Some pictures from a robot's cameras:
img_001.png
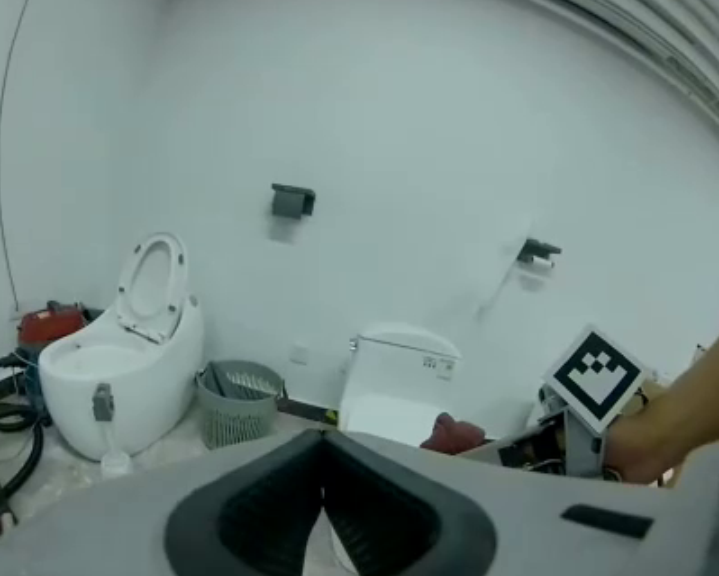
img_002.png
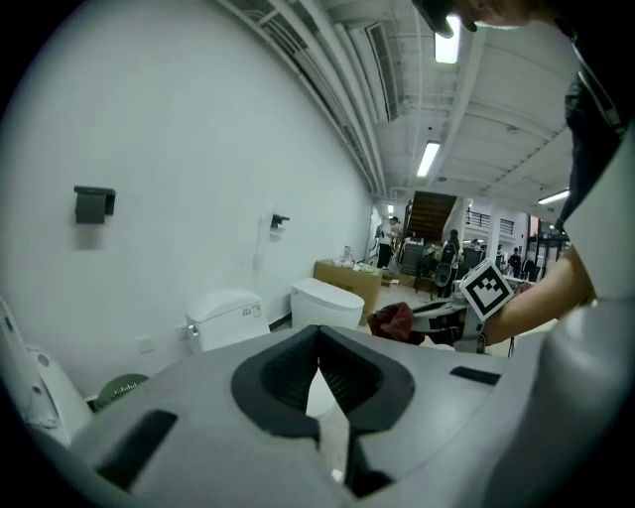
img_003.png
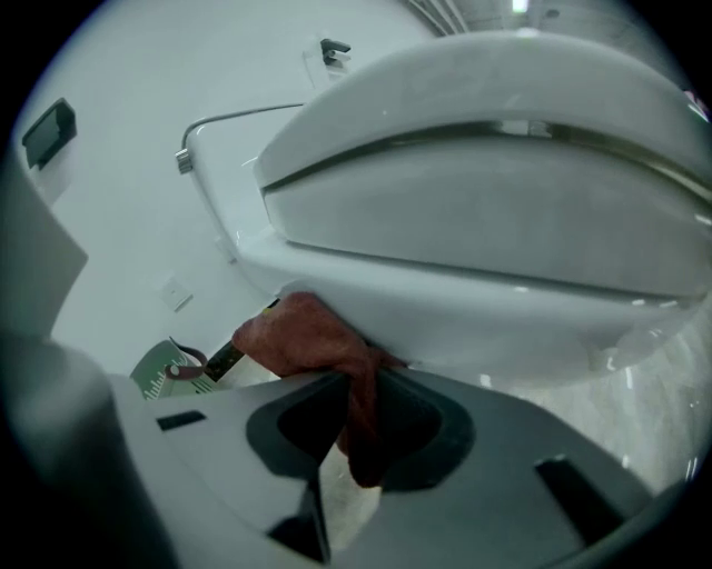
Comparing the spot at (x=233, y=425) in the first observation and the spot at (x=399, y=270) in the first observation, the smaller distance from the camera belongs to the spot at (x=233, y=425) in the first observation.
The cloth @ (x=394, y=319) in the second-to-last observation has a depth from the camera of 22.1 cm.
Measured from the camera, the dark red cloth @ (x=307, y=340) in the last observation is 9.7 cm away.
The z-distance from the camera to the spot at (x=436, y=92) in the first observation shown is 111.8 cm.
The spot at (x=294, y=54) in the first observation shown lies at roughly 109.0 cm from the camera.
